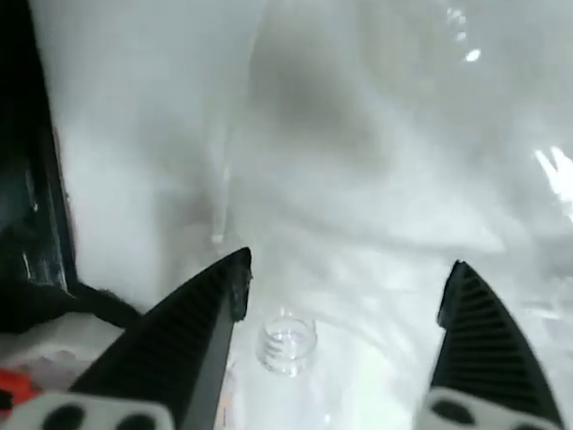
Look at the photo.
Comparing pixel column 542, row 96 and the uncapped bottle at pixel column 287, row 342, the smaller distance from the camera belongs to pixel column 542, row 96.
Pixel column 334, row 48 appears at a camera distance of 5 in.
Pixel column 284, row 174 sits 6 in from the camera.
